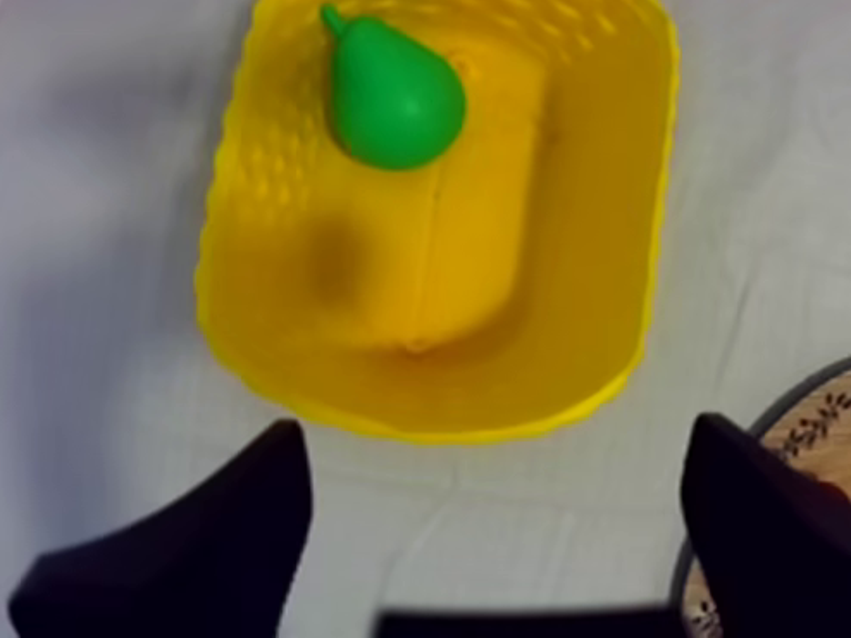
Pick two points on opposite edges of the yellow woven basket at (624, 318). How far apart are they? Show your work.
Physical size ~ 19.3 cm
Edges: (207, 217), (662, 217)
Size in the image = 662 - 207 = 455 px
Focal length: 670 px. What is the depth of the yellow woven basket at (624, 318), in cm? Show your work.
Distance = focal length * physical size / size in the image = 670 * 19.3 / 455 = 28.4 cm
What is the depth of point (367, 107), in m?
0.315
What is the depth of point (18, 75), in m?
0.346
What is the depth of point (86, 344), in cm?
35.8
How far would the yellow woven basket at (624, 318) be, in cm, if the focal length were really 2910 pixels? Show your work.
Distance = focal length * physical size / size in the image = 2910 * 19.3 / 455 = 123.4 cm
